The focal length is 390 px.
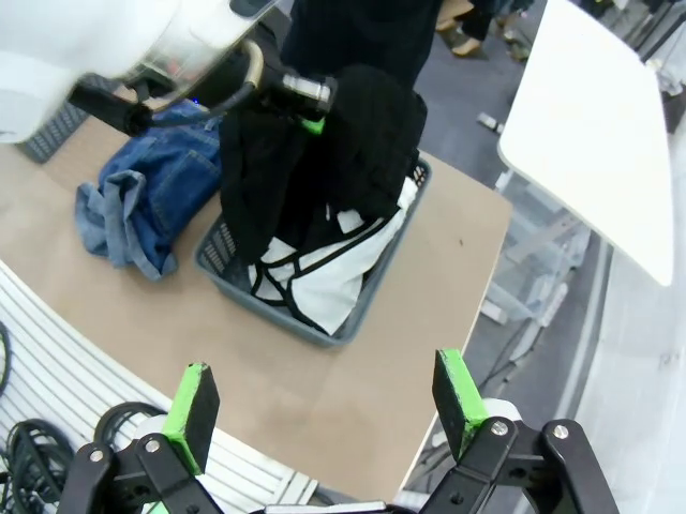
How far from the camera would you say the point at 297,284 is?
527 millimetres

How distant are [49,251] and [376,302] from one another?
570 millimetres

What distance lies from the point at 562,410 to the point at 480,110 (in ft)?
5.345

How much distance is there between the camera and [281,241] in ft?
1.652

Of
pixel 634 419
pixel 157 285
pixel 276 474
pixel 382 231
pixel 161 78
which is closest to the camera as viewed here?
pixel 161 78

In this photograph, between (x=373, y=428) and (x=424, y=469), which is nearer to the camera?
(x=373, y=428)

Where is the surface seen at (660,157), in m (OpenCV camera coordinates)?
(1.030, -0.352, 0.924)

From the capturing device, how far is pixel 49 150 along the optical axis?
0.582 m

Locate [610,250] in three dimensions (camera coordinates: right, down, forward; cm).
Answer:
(147.4, -9.0, 179.8)

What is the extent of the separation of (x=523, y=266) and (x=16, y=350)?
6.201 ft

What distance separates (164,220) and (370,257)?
314 mm

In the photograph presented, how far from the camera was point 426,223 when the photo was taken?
26.17 inches

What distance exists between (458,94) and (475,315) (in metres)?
1.803

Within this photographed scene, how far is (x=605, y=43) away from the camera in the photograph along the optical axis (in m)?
1.111

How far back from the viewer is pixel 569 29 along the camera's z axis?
1071 millimetres

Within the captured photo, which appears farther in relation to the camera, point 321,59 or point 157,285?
point 321,59

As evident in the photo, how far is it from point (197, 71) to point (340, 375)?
463 mm

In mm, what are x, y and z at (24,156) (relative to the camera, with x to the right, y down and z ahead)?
(-657, -226, 586)

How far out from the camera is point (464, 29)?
83.29 inches

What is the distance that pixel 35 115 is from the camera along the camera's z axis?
148 mm

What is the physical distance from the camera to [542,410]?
1500 millimetres

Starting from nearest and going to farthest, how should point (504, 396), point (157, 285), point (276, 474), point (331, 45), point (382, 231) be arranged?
point (382, 231) → point (157, 285) → point (276, 474) → point (331, 45) → point (504, 396)
